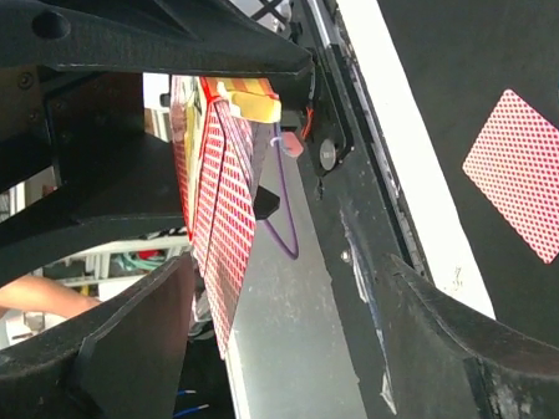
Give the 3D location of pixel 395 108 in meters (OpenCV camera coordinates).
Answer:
(0.094, -0.081, 0.389)

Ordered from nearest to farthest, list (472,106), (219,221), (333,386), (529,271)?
(219,221), (529,271), (472,106), (333,386)

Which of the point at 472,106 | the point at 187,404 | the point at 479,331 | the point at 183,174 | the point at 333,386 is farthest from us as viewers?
the point at 187,404

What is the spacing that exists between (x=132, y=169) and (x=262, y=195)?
58mm

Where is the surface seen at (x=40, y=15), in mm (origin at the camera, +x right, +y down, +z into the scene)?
(-66, -54, 136)

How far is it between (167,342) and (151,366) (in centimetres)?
1.2

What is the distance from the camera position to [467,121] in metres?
0.32

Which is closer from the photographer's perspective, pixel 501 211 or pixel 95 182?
pixel 95 182

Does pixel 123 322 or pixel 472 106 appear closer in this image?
pixel 123 322

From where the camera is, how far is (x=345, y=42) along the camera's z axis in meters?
0.45

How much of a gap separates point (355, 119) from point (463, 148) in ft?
0.46

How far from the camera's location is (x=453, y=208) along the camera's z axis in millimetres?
336

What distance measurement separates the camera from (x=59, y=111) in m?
0.19

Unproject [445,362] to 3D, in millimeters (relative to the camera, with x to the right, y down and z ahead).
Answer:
(25, 23, 73)

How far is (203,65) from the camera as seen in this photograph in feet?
0.51

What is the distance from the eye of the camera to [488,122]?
30.0 centimetres

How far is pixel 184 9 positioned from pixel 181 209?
0.08m

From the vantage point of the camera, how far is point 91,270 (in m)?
2.30

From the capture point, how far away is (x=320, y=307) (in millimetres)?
531

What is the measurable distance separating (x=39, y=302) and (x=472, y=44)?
1.00 meters

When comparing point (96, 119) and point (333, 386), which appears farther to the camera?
point (333, 386)

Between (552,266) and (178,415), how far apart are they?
968 millimetres

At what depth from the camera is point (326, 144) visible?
48.3 cm
